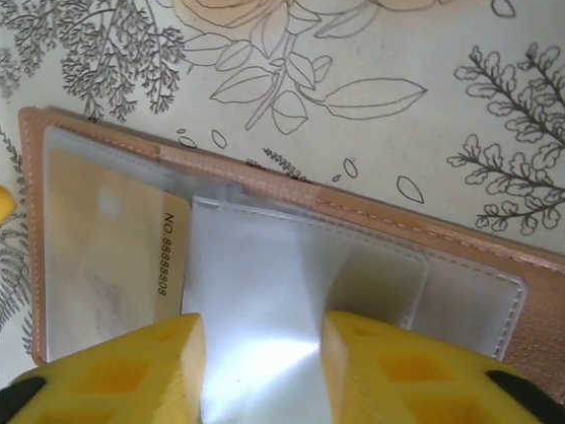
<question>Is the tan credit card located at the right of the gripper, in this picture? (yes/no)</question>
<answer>No.</answer>
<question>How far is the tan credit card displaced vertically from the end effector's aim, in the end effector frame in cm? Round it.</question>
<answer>From the hand camera's perspective, the tan credit card is offset from the gripper centerline by 1 cm up.</answer>
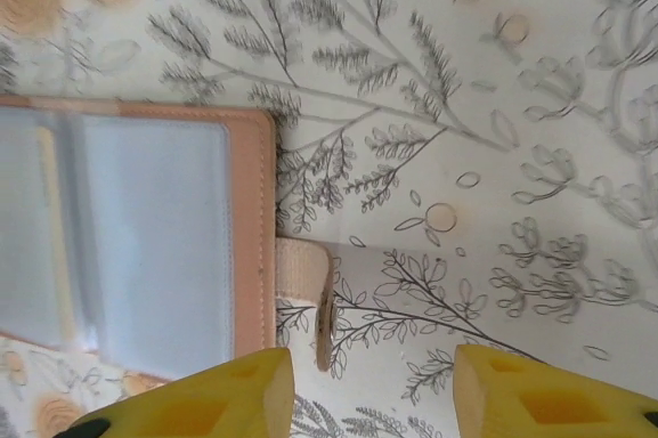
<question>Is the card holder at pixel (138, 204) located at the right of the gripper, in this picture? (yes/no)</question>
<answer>No.</answer>
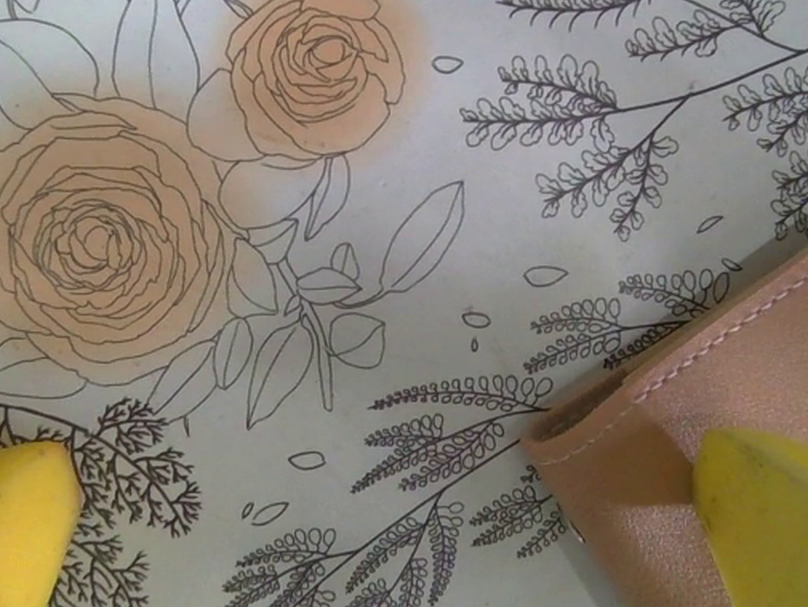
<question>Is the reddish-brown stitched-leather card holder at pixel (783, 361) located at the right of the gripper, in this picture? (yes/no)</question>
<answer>Yes.</answer>
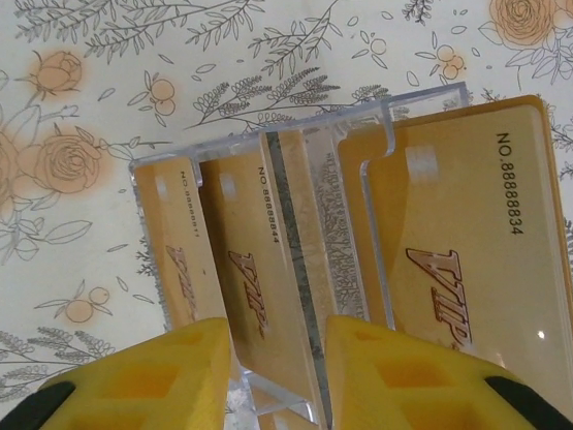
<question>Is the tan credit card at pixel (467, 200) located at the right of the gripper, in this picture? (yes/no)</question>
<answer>Yes.</answer>
